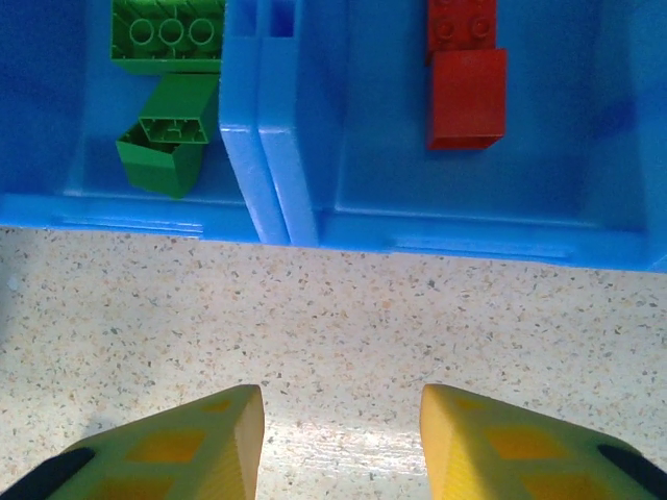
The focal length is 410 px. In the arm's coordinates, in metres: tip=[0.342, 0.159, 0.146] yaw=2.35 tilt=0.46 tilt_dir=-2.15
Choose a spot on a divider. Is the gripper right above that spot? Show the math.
Divider: pixel (272, 115)
Where the gripper would land: (365, 313)
Gap right in the image ≈ -0.020 m
Gap up in the image ≈ 0.073 m
Image right, in the arm's axes = (cos(yaw), sin(yaw)) = (cos(2.35), sin(2.35)) = (-0.703, 0.711)
Image up, in the arm's axes = (-sin(yaw), cos(yaw)) = (-0.711, -0.703)
Move = gap right × image right + gap up × image up = -0.020 × (-0.703, 0.711) + 0.073 × (-0.711, -0.703) = (-0.038, -0.066) m
New position = tip + move = (0.342, 0.159) + (-0.038, -0.066) = (0.304, 0.093) m
Distance to move = √((-0.038)² + (-0.066)²) = 0.076 m
Lined up (within 0.02 m)? 0.076 ≥ 0.02, so no
